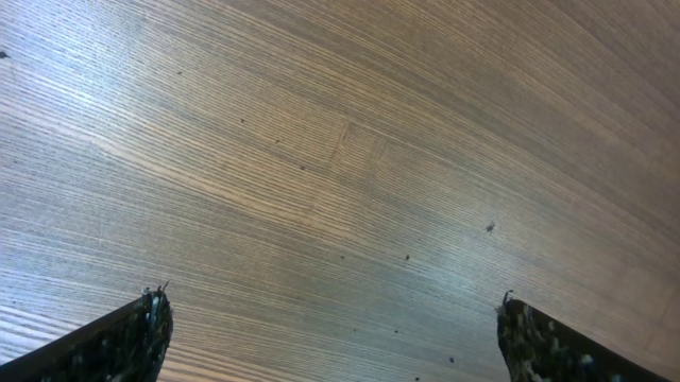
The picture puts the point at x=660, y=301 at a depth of 42.8 cm.
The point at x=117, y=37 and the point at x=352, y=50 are 16.9 cm apart.
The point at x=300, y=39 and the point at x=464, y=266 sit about 25.7 cm from each other.
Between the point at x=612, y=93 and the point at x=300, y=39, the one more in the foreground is the point at x=300, y=39.
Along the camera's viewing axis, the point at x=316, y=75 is 27.5 cm out.
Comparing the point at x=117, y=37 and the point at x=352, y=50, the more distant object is the point at x=352, y=50.
